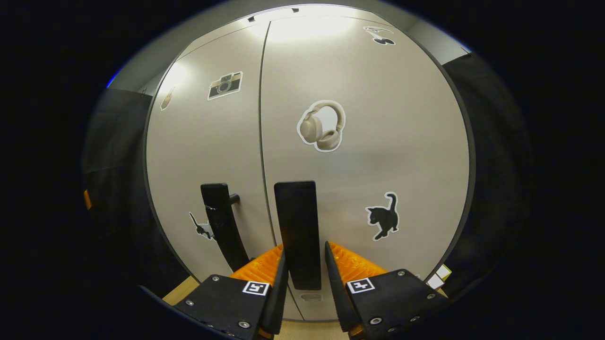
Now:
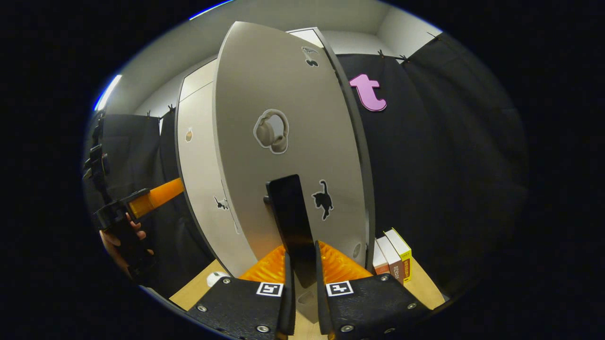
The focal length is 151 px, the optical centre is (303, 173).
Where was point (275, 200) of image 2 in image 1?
moved
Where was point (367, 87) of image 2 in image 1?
hidden
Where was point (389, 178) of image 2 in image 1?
hidden
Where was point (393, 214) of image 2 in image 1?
hidden
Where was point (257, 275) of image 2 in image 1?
on the gripper
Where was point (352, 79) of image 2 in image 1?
hidden
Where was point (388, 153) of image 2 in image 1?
hidden
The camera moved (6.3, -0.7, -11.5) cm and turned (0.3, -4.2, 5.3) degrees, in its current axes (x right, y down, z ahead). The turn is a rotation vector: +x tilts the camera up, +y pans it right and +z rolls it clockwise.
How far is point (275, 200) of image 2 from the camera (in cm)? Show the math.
In image 1: it moved, so can't triangulate
Depth by eye ≈ 10.8 cm
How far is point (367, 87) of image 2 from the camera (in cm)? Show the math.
In image 1: hidden, so can't triangulate
Depth by eye ≈ 68.0 cm
